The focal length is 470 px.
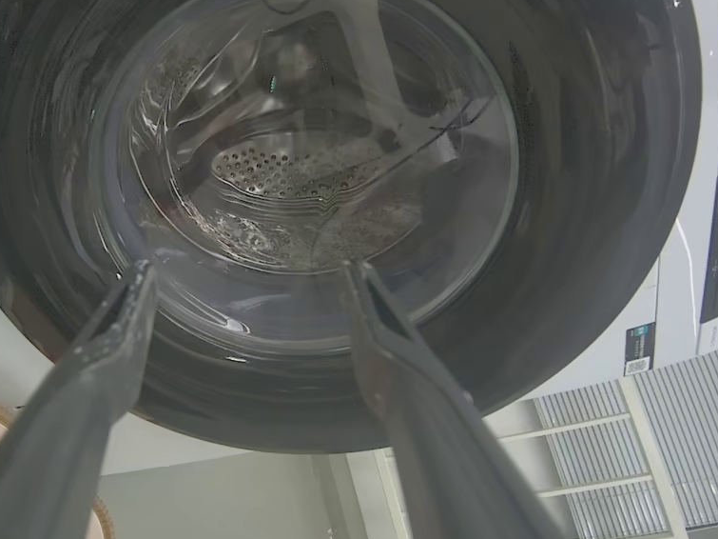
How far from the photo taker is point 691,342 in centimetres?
48.1

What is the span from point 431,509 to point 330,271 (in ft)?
1.21

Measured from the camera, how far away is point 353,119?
1.150 feet

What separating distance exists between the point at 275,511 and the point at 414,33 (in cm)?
113.9

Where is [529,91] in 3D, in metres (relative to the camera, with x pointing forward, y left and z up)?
(0.301, -0.102, 0.108)

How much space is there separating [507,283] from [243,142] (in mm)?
230

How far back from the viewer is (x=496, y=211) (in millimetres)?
361

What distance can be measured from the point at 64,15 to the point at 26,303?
229mm

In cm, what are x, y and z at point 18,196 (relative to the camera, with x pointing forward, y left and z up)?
(29.0, 24.2, 5.2)

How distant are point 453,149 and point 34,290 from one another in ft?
1.13

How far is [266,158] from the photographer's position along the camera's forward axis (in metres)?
0.37

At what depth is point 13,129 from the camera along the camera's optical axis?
0.863ft

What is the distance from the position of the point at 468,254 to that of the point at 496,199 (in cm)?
5.0

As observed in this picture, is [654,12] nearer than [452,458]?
No

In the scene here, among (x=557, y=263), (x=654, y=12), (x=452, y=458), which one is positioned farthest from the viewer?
(x=557, y=263)

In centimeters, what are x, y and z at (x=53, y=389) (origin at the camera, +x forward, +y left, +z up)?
(6.8, 4.9, -2.0)

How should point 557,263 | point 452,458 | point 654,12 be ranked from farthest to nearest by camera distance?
point 557,263, point 654,12, point 452,458

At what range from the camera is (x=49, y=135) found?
27.7 cm

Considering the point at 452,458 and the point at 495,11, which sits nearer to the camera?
the point at 452,458

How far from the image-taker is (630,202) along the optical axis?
0.33m

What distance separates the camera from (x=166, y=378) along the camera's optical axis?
1.313 ft

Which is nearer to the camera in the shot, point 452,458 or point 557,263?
point 452,458

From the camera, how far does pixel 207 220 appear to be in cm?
39.3
